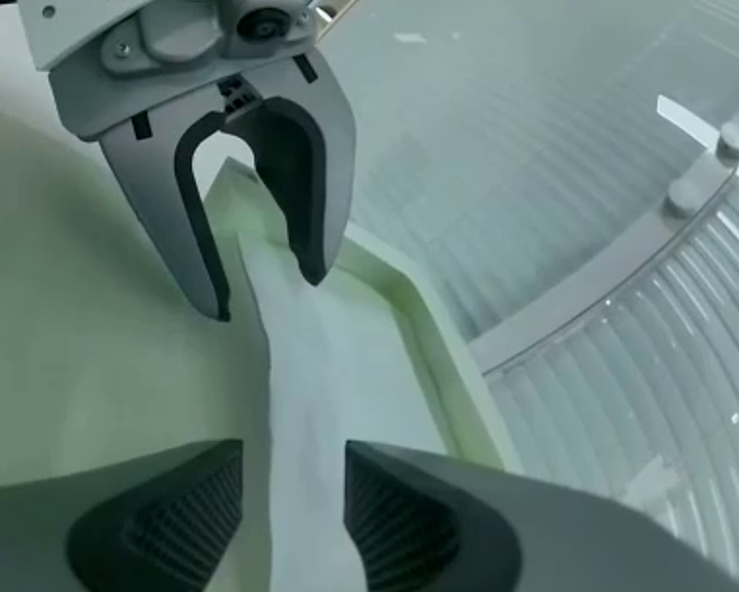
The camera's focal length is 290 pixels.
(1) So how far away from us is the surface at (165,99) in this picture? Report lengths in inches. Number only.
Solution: 2.8
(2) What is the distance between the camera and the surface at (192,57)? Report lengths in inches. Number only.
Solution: 2.7
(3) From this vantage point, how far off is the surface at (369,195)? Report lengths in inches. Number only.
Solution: 19.0
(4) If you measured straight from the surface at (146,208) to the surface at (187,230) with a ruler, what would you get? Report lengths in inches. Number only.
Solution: 0.7
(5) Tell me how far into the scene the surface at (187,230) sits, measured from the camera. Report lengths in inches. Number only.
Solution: 3.7
